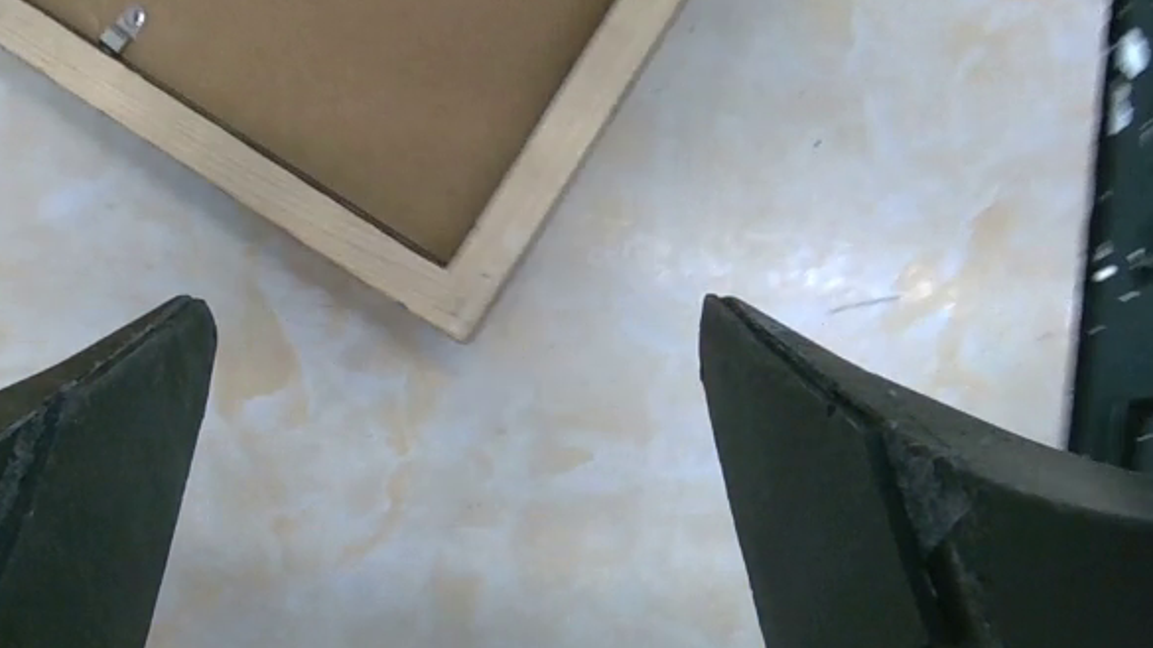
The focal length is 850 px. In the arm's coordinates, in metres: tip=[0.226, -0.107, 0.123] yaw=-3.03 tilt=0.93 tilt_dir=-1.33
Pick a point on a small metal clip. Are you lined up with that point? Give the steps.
Small metal clip: at (121, 32)
Spot straight below the gripper: (519, 298)
Offset right in the image ≈ -0.121 m
Offset up in the image ≈ 0.081 m
Image right, in the arm's axes = (cos(yaw), sin(yaw)) = (cos(-3.03), sin(-3.03)) = (-0.994, -0.111)
Image up, in the arm's axes = (-sin(yaw), cos(yaw)) = (0.111, -0.994)
Move = offset right · image right + offset up · image up = -0.121 · (-0.994, -0.111) + 0.081 · (0.111, -0.994) = (0.129, -0.067) m
Target = tip + move = (0.226, -0.107) + (0.129, -0.067) = (0.355, -0.174) m
Distance to move = √(0.129² + (-0.067)²) = 0.145 m
Lined up (within 0.02 m)? 0.145 ≥ 0.02, so no
